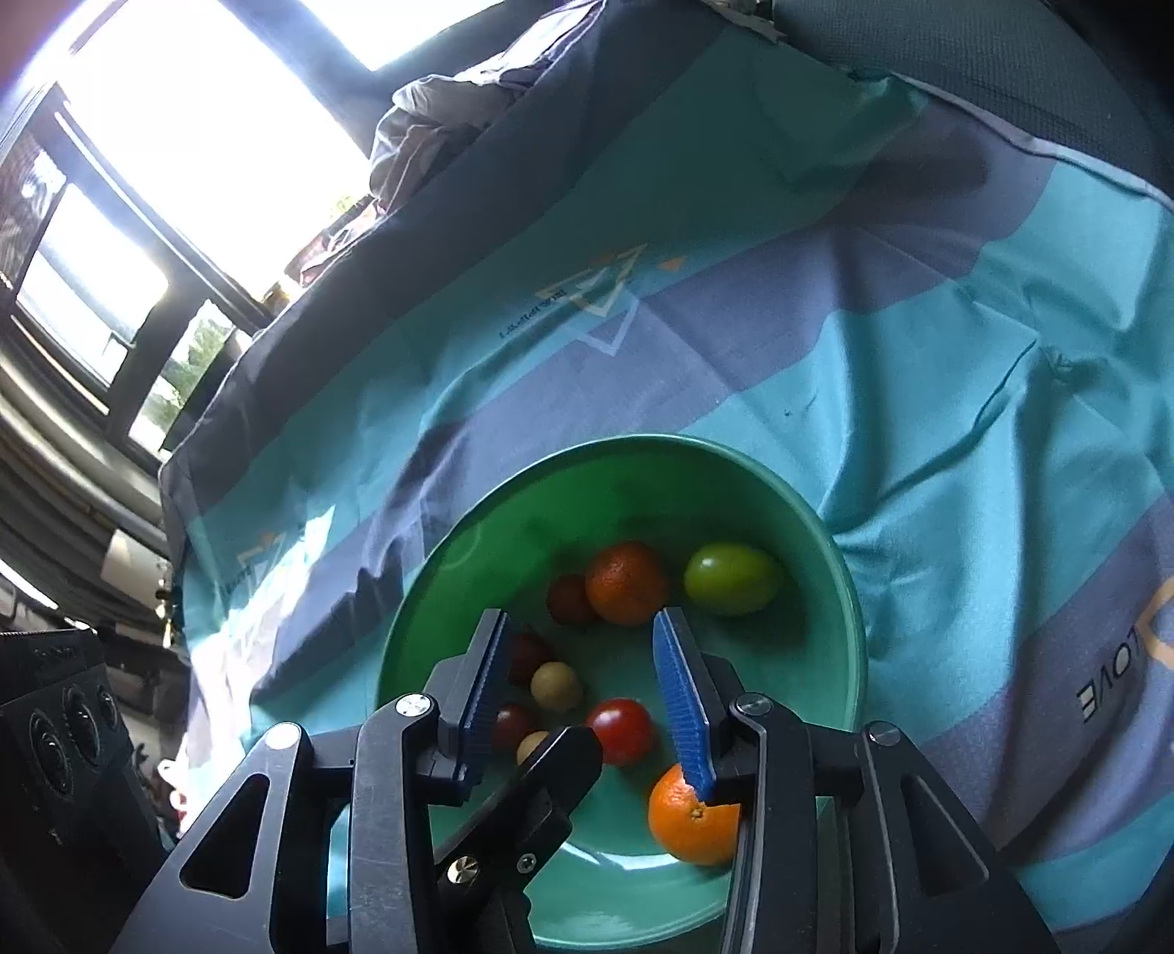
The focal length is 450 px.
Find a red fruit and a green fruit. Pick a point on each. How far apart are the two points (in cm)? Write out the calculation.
Red fruit: pixel (621, 723), depth: about 17.6 cm
Green fruit: pixel (727, 577), depth: about 18.6 cm
Offset in the image plane: about 7.7 cm
Depth offset = 18.6 - 17.6 = 1.0 cm
Straight-line distance = sqrt(offset in the image plane^2 + depth offset^2) = sqrt(7.7^2 + 1.0^2) = 7.8 cm
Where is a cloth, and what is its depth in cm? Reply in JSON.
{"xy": [850, 279], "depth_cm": 27.8}
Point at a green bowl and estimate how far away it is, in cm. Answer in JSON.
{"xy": [609, 892], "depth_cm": 13.5}
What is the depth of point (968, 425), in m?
0.18
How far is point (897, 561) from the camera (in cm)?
17.4
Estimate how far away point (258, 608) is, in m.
0.49
